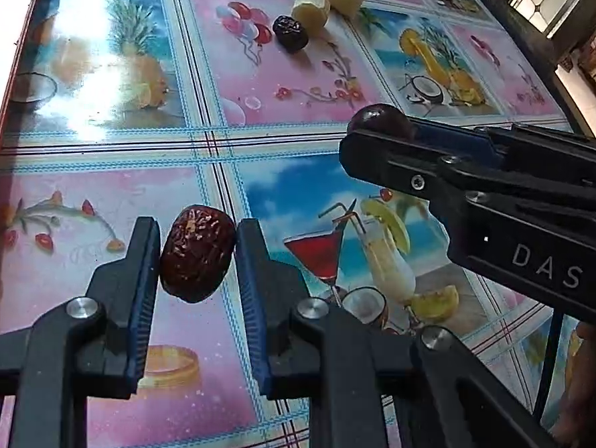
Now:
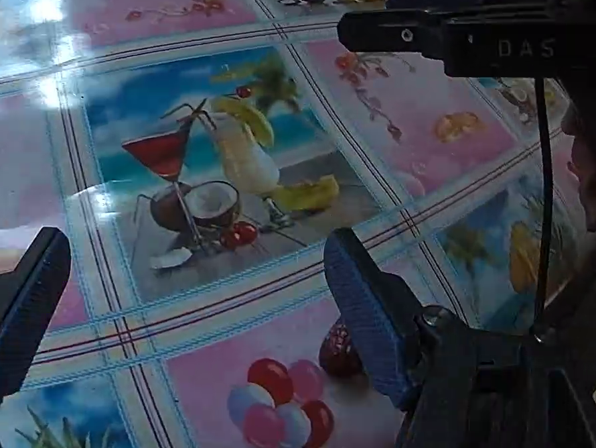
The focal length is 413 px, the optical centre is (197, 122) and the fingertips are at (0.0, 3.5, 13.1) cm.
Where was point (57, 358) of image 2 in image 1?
out of view
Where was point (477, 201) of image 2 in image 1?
[550, 313]
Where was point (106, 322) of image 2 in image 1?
[275, 426]
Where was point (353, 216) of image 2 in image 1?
[467, 324]
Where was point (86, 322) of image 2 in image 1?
[255, 426]
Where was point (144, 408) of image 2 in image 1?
out of view
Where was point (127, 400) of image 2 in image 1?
out of view
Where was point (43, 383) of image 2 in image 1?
out of view
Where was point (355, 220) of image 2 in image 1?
[468, 329]
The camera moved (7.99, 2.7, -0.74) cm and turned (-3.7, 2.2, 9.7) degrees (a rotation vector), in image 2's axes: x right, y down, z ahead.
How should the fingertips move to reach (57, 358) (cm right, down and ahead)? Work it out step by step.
Same point in image 1: out of view, so can't triangulate
Estimated depth ≈ 13.3 cm
Right of the camera ≈ -5.3 cm
Down from the camera ≈ 9.0 cm
From the fingertips = (right, down, depth) − fingertips = (-5.3, 9.0, 13.3) − (0.0, 3.5, 13.1) = (-5.3, 5.5, 0.2) cm
Would the fingertips close on that exact spot? no
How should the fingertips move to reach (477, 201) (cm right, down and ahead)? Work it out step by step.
Same point in image 1: (550, 313)
Lens distortion: too large to triangulate
Estimated depth ≈ 20.0 cm
Right of the camera ≈ 16.5 cm
Down from the camera ≈ 4.6 cm
From the fingertips = (right, down, depth) − fingertips = (16.5, 4.6, 20.0) − (0.0, 3.5, 13.1) = (16.5, 1.1, 6.9) cm
Would the fingertips close on that exact spot? no
